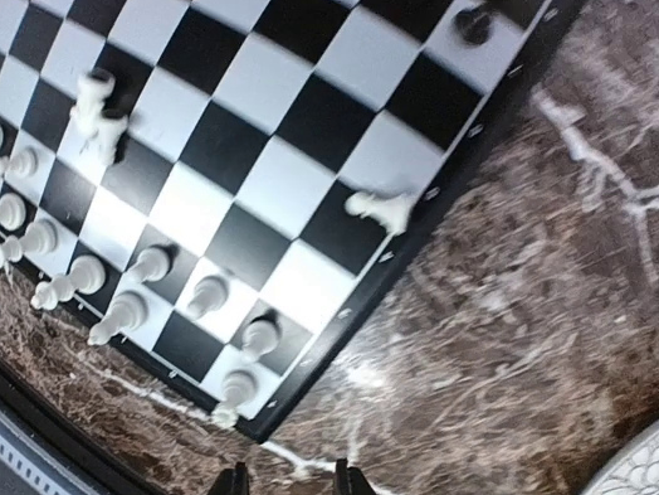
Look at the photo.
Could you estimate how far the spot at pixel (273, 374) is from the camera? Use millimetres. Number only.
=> 203
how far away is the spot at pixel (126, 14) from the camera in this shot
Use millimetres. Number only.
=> 163
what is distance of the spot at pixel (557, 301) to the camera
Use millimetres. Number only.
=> 196
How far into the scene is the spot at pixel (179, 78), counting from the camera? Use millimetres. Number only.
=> 170
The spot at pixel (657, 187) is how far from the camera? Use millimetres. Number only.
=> 175
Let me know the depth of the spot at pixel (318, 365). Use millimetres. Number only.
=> 199
